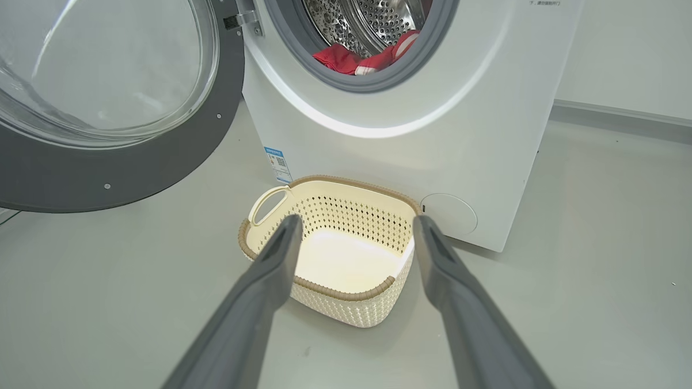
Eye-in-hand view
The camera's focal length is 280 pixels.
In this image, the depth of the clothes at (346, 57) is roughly 500 mm.
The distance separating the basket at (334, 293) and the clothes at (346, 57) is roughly 391 mm.
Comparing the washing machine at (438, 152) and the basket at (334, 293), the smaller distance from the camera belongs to the basket.
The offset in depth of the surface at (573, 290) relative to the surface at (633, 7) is -135 mm.
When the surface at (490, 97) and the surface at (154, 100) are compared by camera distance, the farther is the surface at (154, 100).
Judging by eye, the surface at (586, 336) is 404 mm from the camera.
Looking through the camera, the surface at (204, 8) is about 419 mm away.
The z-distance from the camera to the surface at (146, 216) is 768 mm.
